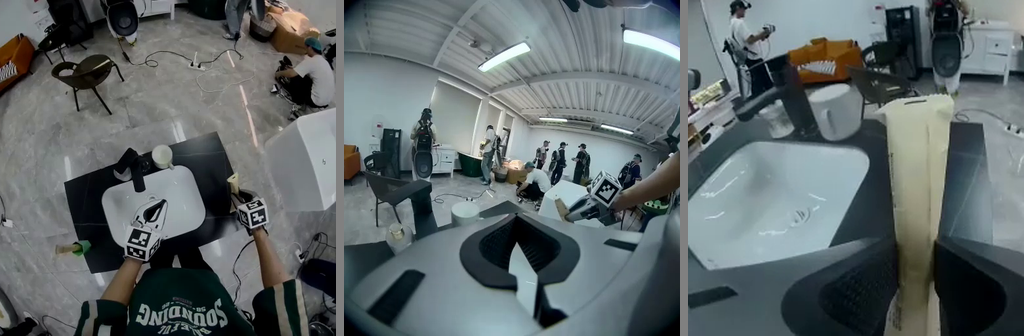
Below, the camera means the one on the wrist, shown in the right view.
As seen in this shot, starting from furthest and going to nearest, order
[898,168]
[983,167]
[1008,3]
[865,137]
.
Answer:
[1008,3], [865,137], [983,167], [898,168]

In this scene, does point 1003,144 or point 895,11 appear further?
point 895,11

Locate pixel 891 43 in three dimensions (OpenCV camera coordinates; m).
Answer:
(0.338, -1.492, 1.951)

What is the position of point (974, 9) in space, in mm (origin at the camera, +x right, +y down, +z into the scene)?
(1451, -2187, 1663)

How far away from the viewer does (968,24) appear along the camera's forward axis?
1.471 metres

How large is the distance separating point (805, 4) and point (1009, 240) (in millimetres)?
4136

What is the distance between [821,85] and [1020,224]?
3.398 m

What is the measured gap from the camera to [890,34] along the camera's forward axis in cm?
217.0

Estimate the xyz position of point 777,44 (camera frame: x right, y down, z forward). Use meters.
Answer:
(-1.788, -2.428, 3.521)

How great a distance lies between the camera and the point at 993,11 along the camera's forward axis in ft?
5.082

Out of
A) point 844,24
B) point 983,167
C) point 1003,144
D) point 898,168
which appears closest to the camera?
point 898,168

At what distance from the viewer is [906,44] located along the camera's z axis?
7.119ft

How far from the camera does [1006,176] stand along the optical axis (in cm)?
97.9

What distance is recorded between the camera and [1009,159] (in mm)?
1042

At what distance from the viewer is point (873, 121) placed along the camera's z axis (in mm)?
422

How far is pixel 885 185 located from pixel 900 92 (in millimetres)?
1271

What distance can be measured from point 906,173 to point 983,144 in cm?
26.7

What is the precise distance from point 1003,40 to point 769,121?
250.1 centimetres

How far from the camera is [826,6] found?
2588 mm

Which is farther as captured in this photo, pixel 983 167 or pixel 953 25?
pixel 953 25

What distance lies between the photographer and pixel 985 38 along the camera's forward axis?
60.49 inches

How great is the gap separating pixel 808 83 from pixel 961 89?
2707mm

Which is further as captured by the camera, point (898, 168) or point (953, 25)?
point (953, 25)
